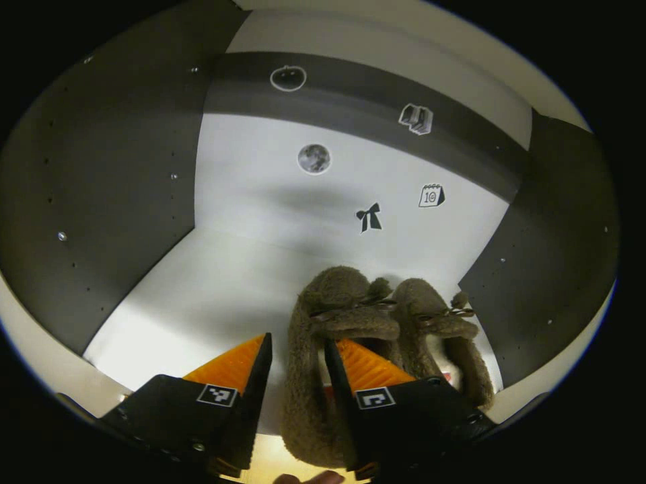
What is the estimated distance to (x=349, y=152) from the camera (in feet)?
0.80

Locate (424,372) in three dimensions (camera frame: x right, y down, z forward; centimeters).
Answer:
(7.6, 10.8, 11.7)

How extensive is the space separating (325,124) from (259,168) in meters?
0.11

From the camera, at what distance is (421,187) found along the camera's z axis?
261mm

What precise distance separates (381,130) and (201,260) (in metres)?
0.31

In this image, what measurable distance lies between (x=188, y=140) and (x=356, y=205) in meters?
0.25

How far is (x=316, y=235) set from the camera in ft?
1.06

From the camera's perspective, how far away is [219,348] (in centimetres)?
16.7

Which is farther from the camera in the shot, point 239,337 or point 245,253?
point 245,253

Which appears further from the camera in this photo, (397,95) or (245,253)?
(245,253)

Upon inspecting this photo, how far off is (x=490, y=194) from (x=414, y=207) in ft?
0.45

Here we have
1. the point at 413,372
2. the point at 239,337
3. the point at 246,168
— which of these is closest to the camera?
the point at 413,372

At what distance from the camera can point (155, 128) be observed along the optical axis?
139mm

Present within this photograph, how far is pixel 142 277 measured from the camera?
19.4cm

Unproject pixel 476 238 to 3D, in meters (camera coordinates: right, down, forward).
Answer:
(0.265, -0.007, 0.301)

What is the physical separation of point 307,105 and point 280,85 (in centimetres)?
4.6

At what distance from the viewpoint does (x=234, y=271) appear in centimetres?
27.4

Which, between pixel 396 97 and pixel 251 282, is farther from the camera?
pixel 251 282

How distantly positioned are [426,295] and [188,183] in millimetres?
346

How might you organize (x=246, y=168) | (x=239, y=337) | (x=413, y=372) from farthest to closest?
1. (x=246, y=168)
2. (x=239, y=337)
3. (x=413, y=372)

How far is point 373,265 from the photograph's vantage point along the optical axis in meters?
0.35

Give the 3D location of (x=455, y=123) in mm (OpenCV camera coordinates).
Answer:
(175, -174, 199)

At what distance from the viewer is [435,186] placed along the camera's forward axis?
0.847ft
